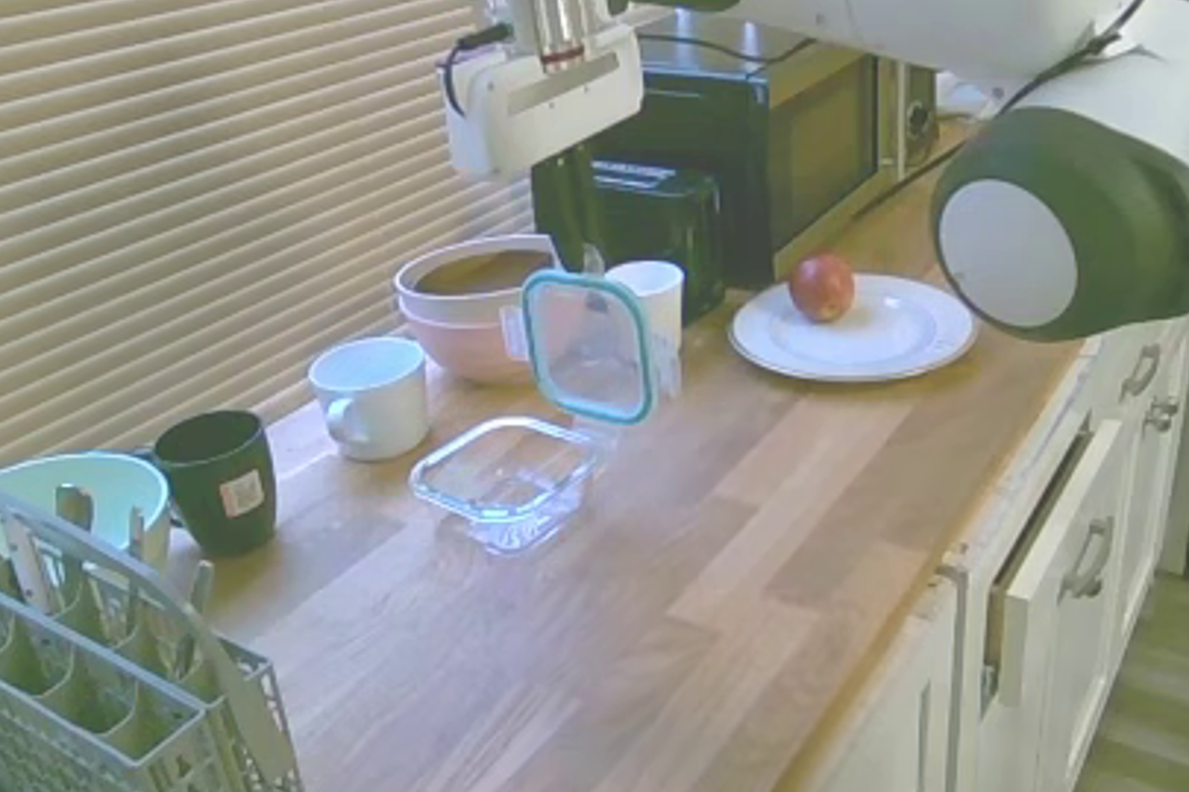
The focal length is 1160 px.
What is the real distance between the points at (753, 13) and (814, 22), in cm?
3.2
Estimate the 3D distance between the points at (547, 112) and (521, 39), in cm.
5.6
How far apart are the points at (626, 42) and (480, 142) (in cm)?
17.9
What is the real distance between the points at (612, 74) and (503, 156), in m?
0.140
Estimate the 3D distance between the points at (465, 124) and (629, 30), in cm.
17.9
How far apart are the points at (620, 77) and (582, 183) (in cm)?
8.9
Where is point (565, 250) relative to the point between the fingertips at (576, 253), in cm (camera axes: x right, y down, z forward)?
-0.8, -0.2, -0.8
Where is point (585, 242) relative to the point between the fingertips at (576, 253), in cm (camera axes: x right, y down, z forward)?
0.8, -0.8, -1.2
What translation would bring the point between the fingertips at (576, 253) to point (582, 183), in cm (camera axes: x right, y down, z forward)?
0.7, -5.2, -2.4
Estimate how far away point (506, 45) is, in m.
0.801
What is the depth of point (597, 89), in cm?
87.6
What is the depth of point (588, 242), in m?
0.902
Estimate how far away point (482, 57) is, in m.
0.786
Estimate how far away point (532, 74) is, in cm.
81.1
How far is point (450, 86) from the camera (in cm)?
76.5
